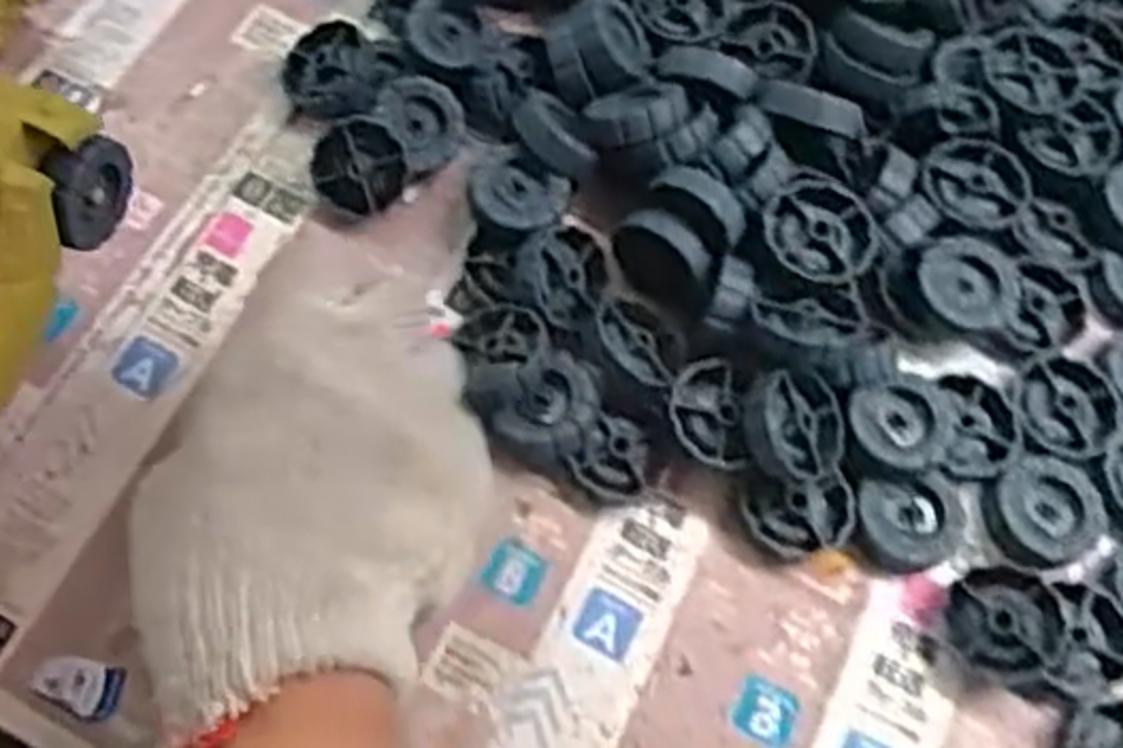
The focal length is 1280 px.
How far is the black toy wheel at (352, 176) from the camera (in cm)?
49.6
